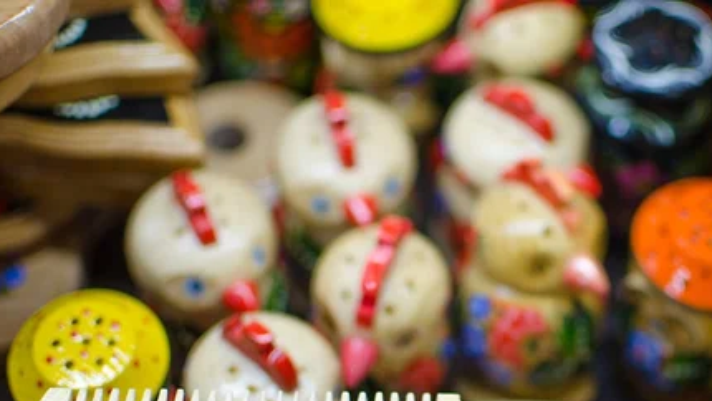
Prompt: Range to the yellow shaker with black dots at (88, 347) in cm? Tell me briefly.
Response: 52.0 cm, roughly.

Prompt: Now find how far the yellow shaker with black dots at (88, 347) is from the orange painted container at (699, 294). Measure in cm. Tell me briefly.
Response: Estimated: 17.9 cm.

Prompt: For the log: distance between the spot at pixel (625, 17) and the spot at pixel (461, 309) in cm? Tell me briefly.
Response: The distance is about 10.9 cm.

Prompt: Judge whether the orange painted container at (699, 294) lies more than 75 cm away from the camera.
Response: No.

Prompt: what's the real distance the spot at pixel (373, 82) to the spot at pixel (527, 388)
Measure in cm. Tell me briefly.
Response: About 11.6 cm, straight-line.

